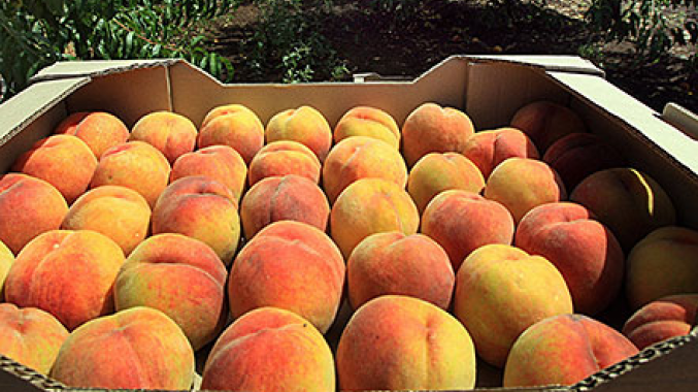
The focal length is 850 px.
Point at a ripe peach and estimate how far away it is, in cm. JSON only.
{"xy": [564, 352], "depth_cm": 45.4}
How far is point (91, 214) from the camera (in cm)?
60.0
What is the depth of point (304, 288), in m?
0.529
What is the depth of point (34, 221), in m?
0.603
